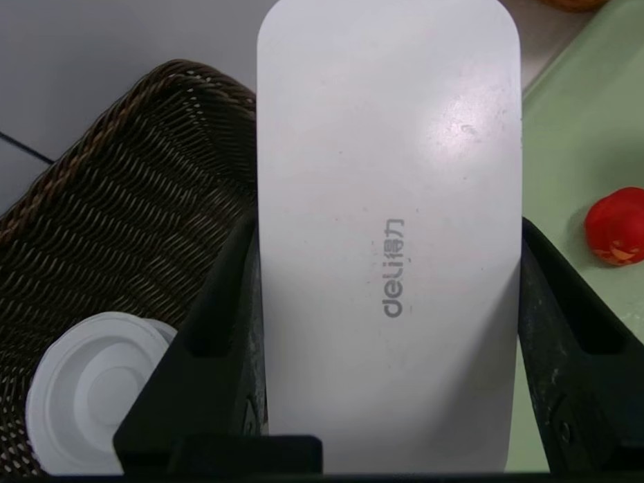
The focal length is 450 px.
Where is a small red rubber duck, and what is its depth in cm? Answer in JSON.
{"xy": [623, 221], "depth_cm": 26.7}
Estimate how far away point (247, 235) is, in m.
0.114
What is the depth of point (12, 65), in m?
0.226
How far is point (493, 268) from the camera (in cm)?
10.9
